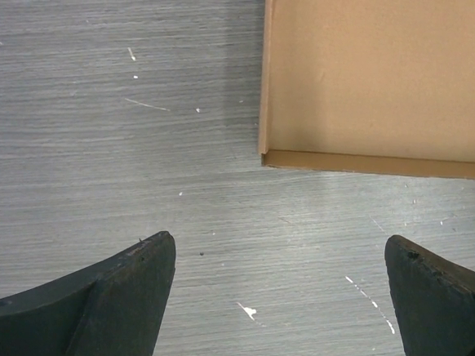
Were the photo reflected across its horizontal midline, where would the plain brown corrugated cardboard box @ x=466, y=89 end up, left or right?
right

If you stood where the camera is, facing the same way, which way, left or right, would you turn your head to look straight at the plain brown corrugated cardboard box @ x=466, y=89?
right

